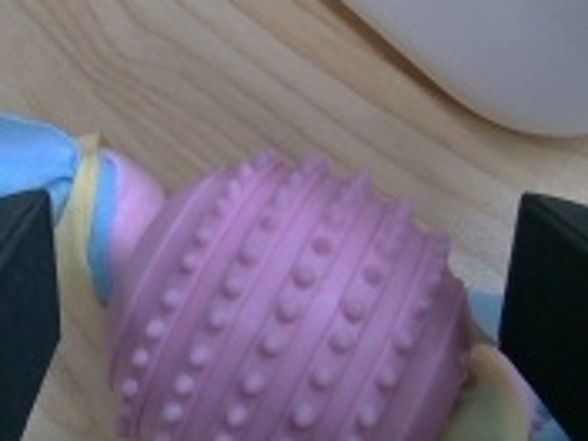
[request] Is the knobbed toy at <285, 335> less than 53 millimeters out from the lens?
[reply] Nope.
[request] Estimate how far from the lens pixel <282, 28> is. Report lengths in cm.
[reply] 16.8 centimeters.
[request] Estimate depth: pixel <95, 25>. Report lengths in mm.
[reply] 160 millimeters.
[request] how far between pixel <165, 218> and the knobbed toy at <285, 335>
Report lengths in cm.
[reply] 2.2 centimeters.
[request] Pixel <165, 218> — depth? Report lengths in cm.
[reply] 9.2 centimeters.
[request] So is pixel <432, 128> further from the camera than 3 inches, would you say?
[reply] Yep.
